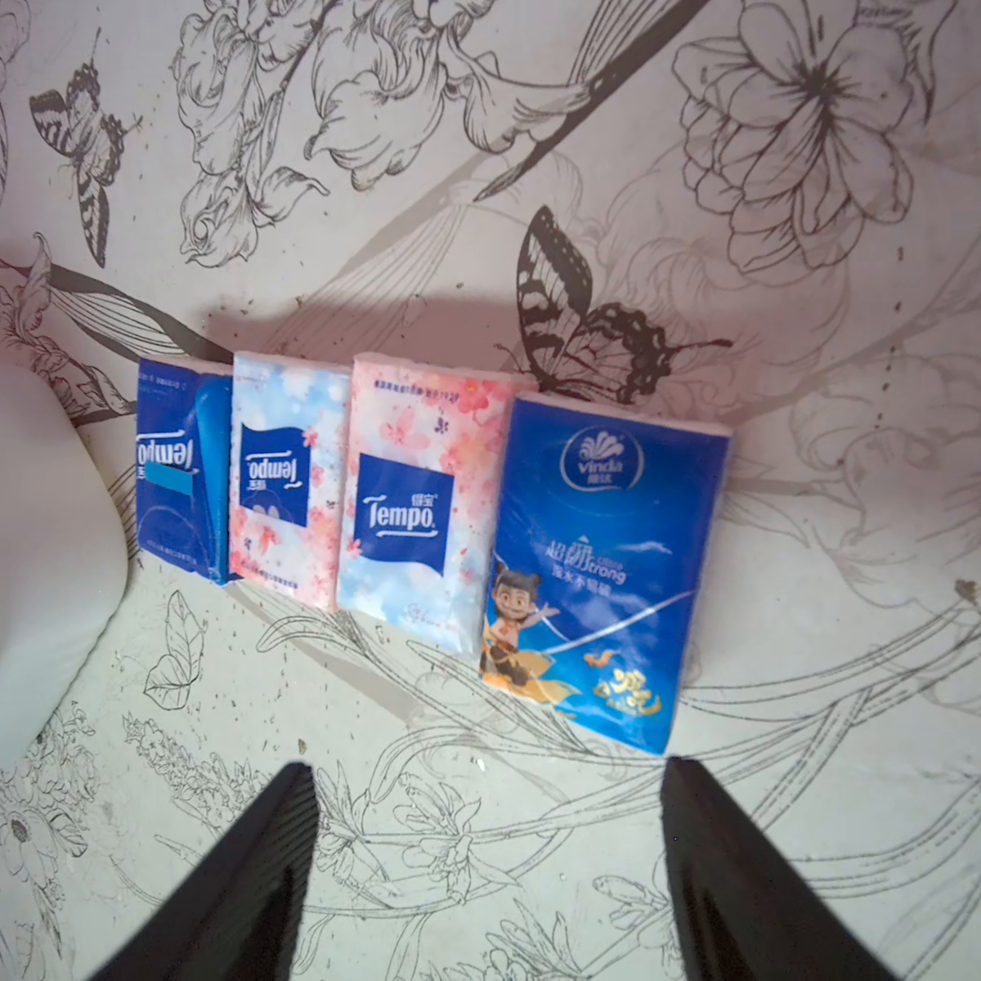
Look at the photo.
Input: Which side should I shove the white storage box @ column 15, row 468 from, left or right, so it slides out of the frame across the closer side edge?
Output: Right.
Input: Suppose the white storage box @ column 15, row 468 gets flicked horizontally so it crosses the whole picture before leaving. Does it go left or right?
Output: Right.
